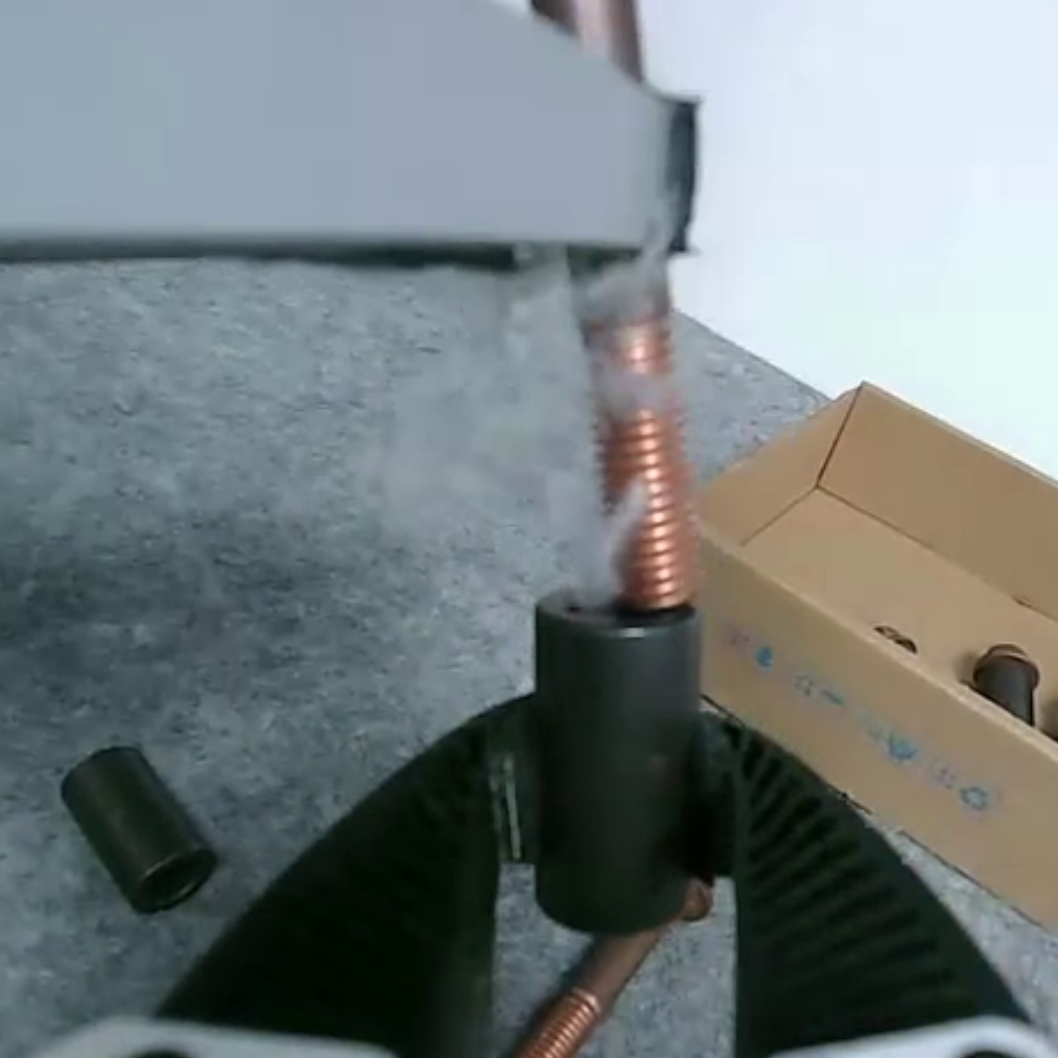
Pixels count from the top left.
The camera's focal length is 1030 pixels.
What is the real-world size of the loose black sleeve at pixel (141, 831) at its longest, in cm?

I make the loose black sleeve at pixel (141, 831) about 3.7 centimeters.

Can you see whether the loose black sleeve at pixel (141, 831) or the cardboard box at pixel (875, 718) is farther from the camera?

The cardboard box lies farther out.

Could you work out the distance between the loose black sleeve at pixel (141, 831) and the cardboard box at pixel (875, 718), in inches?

~6.9 inches

